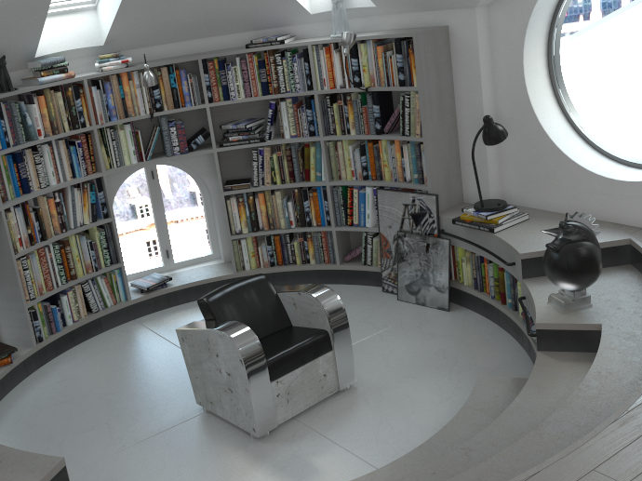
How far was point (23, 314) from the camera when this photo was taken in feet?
19.9

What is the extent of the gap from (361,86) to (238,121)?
1.17 m

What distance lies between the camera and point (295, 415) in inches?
198

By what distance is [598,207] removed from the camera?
18.6ft

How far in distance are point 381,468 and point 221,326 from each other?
1290mm

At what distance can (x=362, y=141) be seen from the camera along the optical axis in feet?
22.5

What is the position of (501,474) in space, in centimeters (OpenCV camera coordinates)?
(73, 95, 345)

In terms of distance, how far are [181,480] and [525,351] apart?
238cm

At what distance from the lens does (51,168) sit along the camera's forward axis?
20.4 feet

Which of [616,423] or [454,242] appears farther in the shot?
[454,242]

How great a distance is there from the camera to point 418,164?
6.30 m

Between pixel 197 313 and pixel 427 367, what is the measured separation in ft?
7.23

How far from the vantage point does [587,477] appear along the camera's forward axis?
10.1 ft

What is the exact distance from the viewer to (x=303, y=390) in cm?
505

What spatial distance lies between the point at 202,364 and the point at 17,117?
2380mm

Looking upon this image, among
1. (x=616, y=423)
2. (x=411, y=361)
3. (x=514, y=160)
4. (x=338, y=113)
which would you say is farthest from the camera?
(x=338, y=113)

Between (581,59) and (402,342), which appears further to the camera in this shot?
(581,59)

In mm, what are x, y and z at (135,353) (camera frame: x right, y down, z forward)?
(-1410, 853, 6243)

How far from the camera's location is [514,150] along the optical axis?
6.09 meters

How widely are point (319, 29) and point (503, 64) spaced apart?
160cm

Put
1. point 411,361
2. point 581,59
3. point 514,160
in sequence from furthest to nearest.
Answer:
point 581,59 → point 514,160 → point 411,361

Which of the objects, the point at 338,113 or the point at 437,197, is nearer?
the point at 437,197

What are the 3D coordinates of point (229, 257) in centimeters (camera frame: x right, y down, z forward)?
(-83, 15, 744)
